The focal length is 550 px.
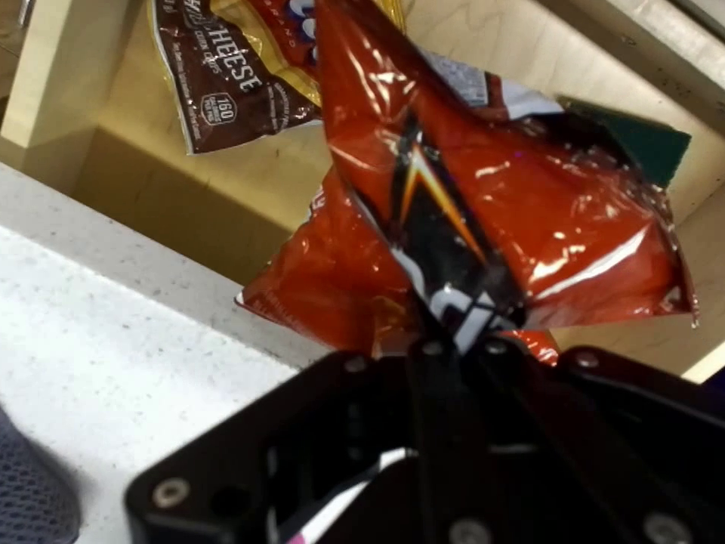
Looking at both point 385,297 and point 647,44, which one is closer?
point 385,297

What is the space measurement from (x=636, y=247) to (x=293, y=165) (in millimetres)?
232

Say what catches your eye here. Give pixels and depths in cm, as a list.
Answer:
- red bag (554,220): 12.9 cm
- chip bag (214,97): 29.5 cm

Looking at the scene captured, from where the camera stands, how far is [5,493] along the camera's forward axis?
8.82 inches

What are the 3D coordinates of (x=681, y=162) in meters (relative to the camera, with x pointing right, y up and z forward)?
(0.182, 0.062, 0.328)

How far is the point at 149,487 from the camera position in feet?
0.281

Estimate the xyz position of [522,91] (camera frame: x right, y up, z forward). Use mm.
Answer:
(41, 46, 145)

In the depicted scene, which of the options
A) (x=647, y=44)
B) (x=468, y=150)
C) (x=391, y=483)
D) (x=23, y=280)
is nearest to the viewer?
(x=391, y=483)

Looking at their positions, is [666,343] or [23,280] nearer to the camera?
[23,280]

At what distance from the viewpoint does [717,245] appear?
0.312 metres

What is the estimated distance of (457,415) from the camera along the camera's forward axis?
9.9 centimetres

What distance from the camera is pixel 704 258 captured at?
0.314 metres

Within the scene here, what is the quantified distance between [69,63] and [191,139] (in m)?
0.077

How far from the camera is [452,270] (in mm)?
130

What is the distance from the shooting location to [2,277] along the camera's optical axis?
205 millimetres

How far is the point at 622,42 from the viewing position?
0.935 ft

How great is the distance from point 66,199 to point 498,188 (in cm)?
17.6

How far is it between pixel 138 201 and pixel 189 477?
11.27 inches
